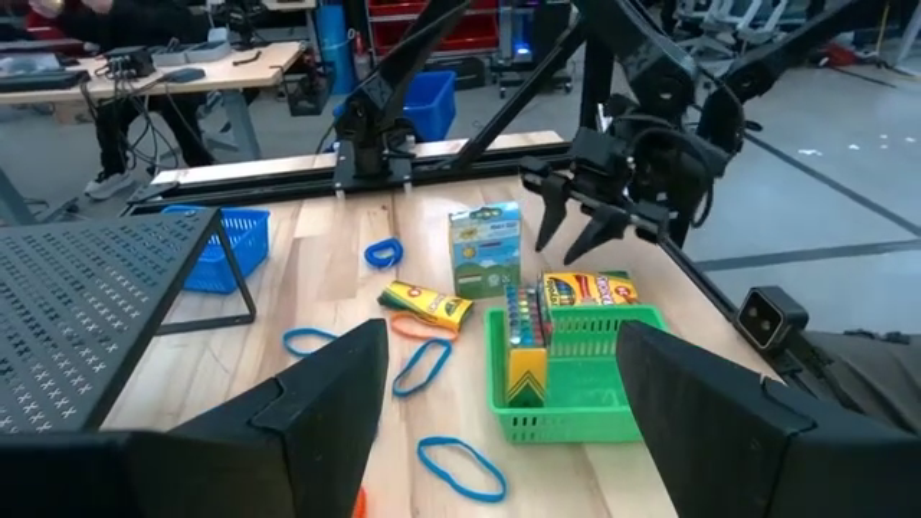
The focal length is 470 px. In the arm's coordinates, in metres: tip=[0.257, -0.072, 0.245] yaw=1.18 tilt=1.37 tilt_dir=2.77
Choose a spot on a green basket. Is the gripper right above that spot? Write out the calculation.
Green basket: pixel (583, 416)
Spot straight below the gripper: below the picture
Error right in the picture ≈ 0.063 m
Error up in the picture ≈ 0.151 m
Picture right, in the arm's axes = (cos(yaw), sin(yaw)) = (cos(1.18), sin(1.18)) = (0.381, 0.925)
Picture up, in the arm's axes = (-sin(yaw), cos(yaw)) = (-0.925, 0.381)
Move = error right × picture right + error up × picture up = 0.063 × (0.381, 0.925) + 0.151 × (-0.925, 0.381) = (-0.116, 0.116) m
New position = tip + move = (0.257, -0.072) + (-0.116, 0.116) = (0.141, 0.044) m
Length of the move = √((-0.116)² + 0.116²) = 0.164 m
Lined up (within 0.02 m)? 0.164 ≥ 0.02, so no
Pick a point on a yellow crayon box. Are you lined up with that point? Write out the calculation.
Yellow crayon box: pixel (439, 308)
Spot straight below the gripper: below the picture
Error right in the picture ≈ -0.053 m
Error up in the picture ≈ 0.305 m
Picture right, in the arm's axes = (cos(yaw), sin(yaw)) = (cos(1.18), sin(1.18)) = (0.381, 0.925)
Picture up, in the arm's axes = (-sin(yaw), cos(yaw)) = (-0.925, 0.381)
Move = error right × picture right + error up × picture up = -0.053 × (0.381, 0.925) + 0.305 × (-0.925, 0.381) = (-0.302, 0.067) m
New position = tip + move = (0.257, -0.072) + (-0.302, 0.067) = (-0.045, -0.005) m
Length of the move = √((-0.302)² + 0.067²) = 0.309 m
Lined up (within 0.02 m)? 0.309 ≥ 0.02, so no
